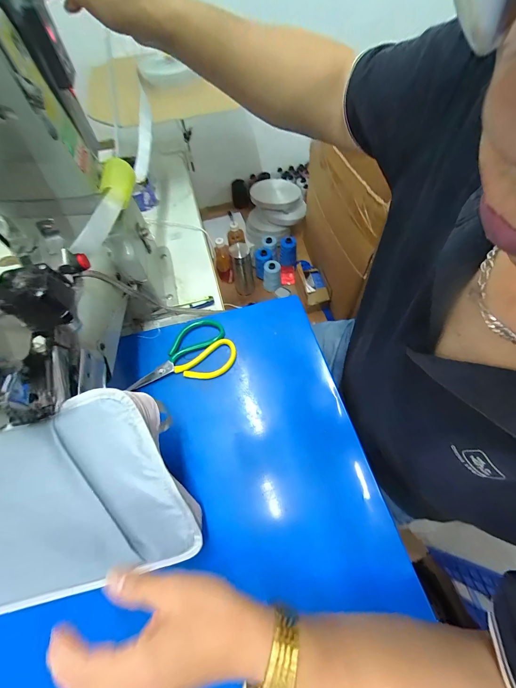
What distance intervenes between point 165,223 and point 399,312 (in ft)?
1.92

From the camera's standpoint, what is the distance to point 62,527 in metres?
0.29

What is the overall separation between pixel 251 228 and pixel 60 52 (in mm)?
808

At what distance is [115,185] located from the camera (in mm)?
370

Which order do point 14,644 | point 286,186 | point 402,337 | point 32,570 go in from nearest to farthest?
point 402,337, point 32,570, point 14,644, point 286,186

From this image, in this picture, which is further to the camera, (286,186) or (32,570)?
(286,186)

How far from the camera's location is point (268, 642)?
0.660 ft

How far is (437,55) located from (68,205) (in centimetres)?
42.1

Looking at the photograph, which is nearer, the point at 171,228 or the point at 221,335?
the point at 221,335

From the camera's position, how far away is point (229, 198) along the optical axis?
1369mm

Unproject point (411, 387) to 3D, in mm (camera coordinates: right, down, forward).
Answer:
(150, 42, 262)

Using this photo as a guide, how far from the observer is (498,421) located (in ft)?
0.54

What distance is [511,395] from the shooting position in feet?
0.55

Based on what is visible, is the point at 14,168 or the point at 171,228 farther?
the point at 171,228

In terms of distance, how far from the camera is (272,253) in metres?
1.04

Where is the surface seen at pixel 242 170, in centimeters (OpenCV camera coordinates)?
(-7.0, -77.4, 119.4)

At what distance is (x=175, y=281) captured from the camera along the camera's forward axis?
0.58 meters

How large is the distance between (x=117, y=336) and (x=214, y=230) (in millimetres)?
1126

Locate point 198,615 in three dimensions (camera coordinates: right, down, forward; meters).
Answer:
(-0.045, 0.206, 0.204)

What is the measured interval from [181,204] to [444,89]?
0.61 meters

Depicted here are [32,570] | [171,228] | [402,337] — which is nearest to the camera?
[402,337]

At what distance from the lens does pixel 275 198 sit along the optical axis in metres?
1.07

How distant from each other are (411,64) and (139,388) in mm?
501
